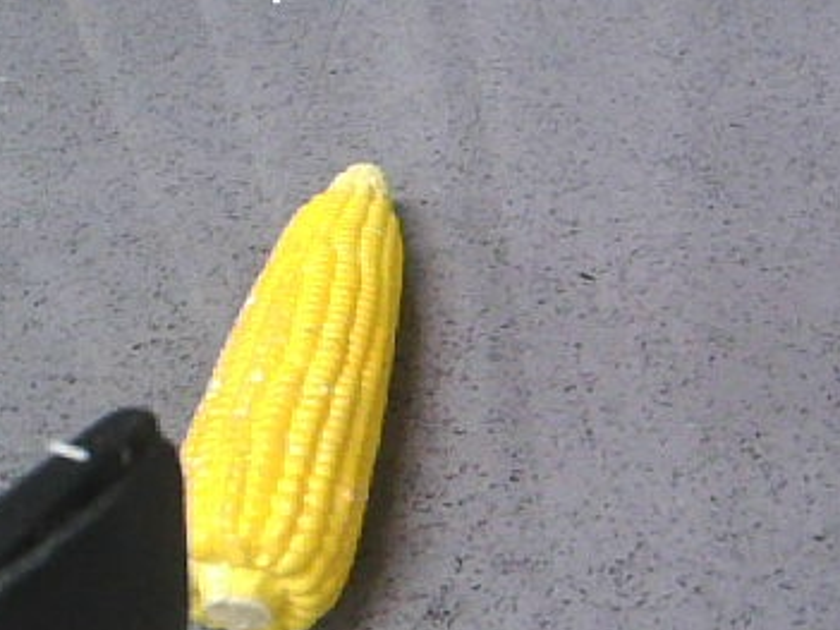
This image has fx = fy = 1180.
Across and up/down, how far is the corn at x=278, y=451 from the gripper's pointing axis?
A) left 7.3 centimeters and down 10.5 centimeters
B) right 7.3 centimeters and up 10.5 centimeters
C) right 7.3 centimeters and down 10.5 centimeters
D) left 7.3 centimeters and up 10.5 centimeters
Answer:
A) left 7.3 centimeters and down 10.5 centimeters
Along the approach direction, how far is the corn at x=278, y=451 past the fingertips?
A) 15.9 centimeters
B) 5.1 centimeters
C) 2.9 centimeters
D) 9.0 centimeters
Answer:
A) 15.9 centimeters
